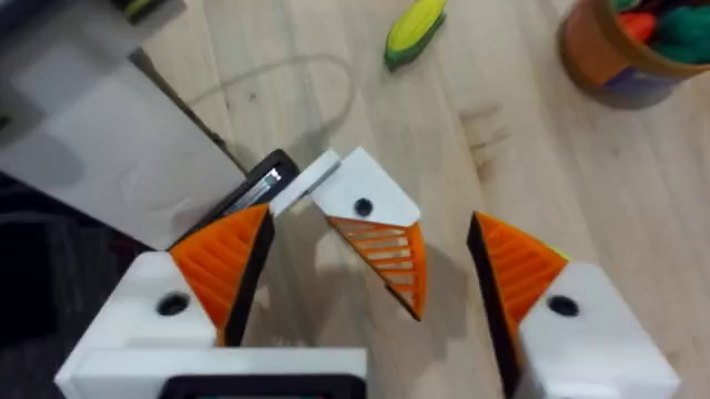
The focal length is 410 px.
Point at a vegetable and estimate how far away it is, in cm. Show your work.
Location: (416, 28)
Opposite edges: (396, 20), (427, 42)
Span in pixels = sqrt((427 - 396)^2 + (42 - 20)^2) = 38 px
Physical span: about 3.8 cm
Distance = focal length * physical span / span in pixels = 410 * 3.8 / 38 = 41.0 cm
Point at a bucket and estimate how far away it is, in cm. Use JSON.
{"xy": [621, 45], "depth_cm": 34.3}
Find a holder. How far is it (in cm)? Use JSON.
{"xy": [366, 193], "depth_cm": 22.3}
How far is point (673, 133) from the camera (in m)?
0.425
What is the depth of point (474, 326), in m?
0.390
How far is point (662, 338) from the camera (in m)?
0.393
